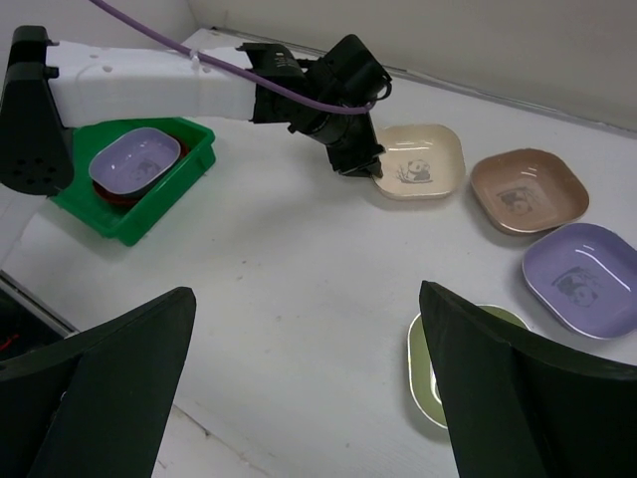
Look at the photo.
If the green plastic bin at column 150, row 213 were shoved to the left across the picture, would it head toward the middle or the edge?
the edge
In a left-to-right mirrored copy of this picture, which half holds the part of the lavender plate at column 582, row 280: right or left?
left
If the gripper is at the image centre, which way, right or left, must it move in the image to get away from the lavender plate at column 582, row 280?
left
